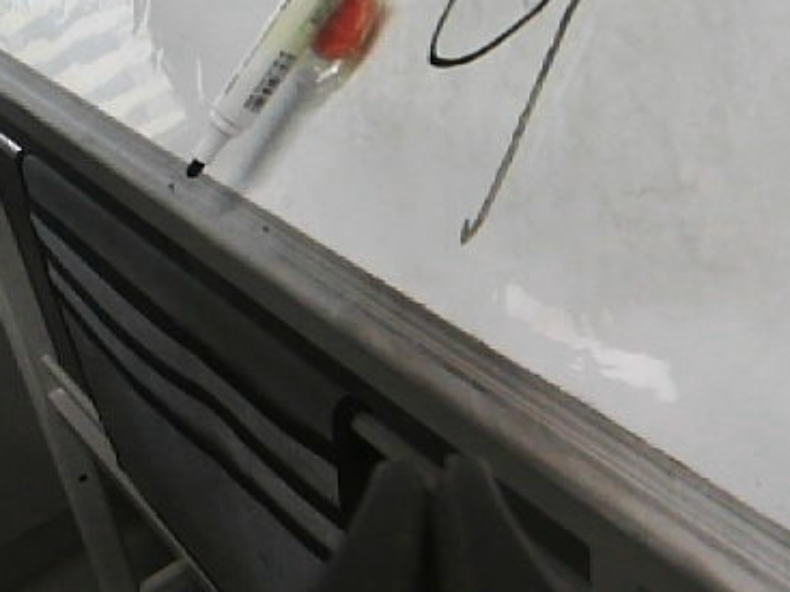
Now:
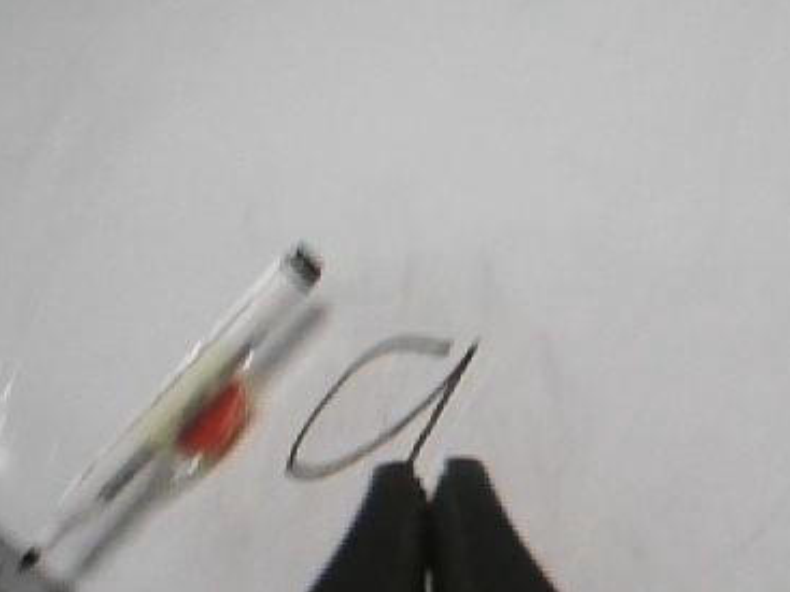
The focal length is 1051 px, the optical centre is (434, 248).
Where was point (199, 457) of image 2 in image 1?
[339, 58]
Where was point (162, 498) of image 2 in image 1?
[311, 100]
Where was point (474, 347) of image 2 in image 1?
out of view
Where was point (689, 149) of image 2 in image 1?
out of view
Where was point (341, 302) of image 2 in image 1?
out of view
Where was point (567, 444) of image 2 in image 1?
out of view
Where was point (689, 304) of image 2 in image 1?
out of view
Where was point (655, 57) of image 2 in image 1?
out of view
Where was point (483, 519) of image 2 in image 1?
on the gripper
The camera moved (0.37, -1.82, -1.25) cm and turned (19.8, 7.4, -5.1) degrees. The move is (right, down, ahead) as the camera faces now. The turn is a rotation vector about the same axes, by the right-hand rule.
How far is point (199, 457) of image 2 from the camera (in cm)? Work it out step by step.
In image 1: (339, 58)
Lens distortion: small
With the camera's turn undone = (339, 58) rotated by (-19.8, -7.4, 5.1) degrees = (200, 411)
Parallax in y = 411 - 457 = -46 px
Pixels from centre = 411 - 248 = 163 px
Depth = (focal length * move down - pixels from centre * move ahead) / parallax = (1051 * (-1.82) - 163 * (-1.25)) / (-46) = (-1912.82 - (-203.75)) / (-46) = -1709.07 / (-46) = 37.2 cm
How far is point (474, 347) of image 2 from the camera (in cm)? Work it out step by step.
In image 1: out of view, so can't triangulate
Depth ~ 34.2 cm
